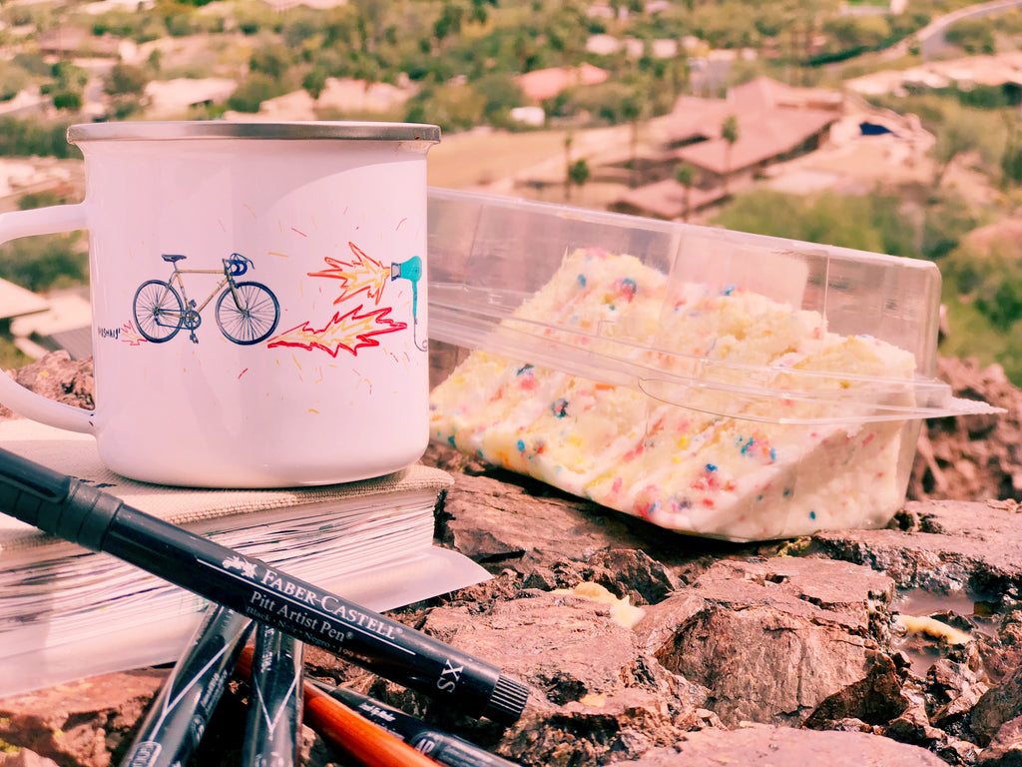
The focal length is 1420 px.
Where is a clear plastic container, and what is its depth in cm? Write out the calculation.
Location: (682, 365)
Edge pixels: (432, 311), (988, 409)
Size in the image = √((988 - 432)² + (409 - 311)²) = 565 px
True size ≈ 15.5 cm
Depth = focal length · true size / size in the image = 1420 · 15.5 / 565 = 39.0 cm
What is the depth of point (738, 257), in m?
0.391
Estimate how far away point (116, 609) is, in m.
0.281
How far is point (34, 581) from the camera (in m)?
0.271
